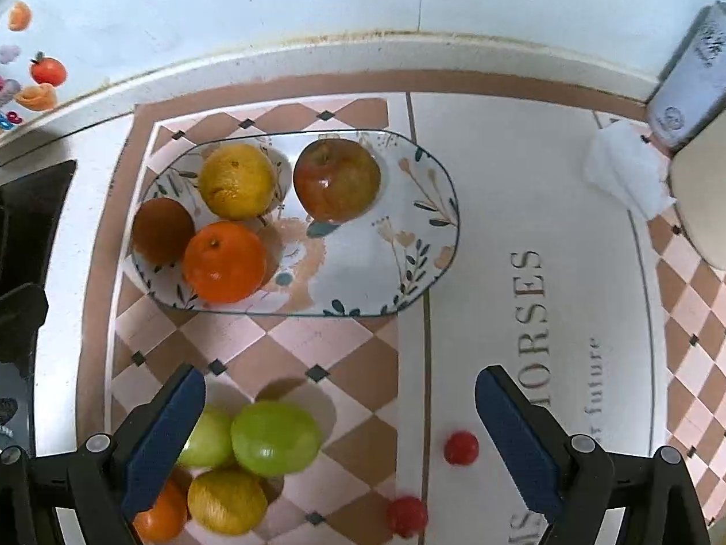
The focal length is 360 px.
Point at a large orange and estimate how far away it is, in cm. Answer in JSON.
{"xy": [224, 261], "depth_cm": 23.8}
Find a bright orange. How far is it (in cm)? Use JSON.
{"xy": [163, 521], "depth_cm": 20.3}
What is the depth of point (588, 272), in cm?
26.0
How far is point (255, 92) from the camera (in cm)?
35.4
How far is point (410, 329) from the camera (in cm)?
26.6
